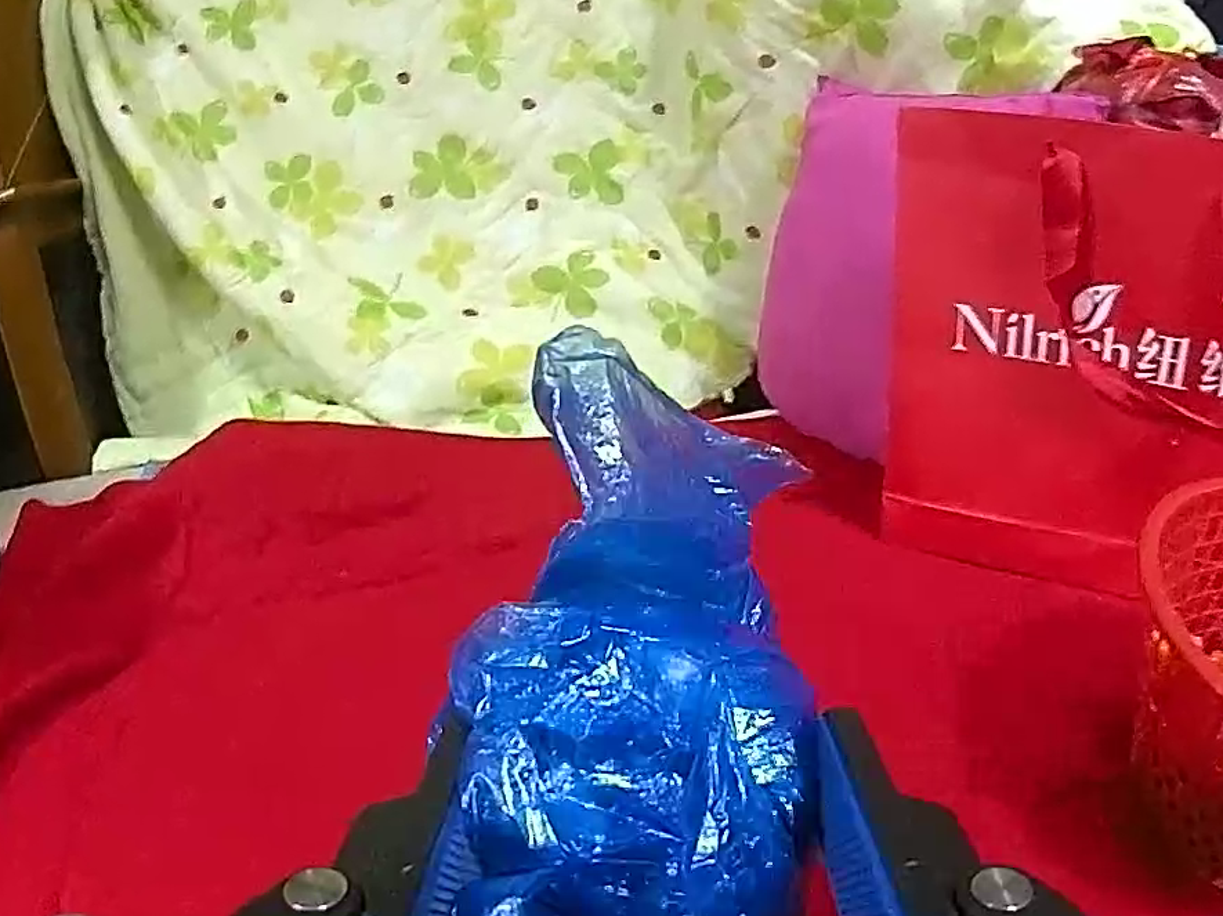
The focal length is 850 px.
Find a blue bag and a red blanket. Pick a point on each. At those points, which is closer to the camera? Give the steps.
Blue bag: pixel (636, 782), depth: about 9.7 cm
Red blanket: pixel (199, 663), depth: about 60.5 cm
Compare the depths: 9.7 < 60.5
Closer to the camera: blue bag
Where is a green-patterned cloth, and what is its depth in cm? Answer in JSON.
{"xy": [459, 65], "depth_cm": 101.7}
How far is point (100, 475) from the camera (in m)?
0.867
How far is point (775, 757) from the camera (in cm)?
10.5
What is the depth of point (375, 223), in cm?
104.2
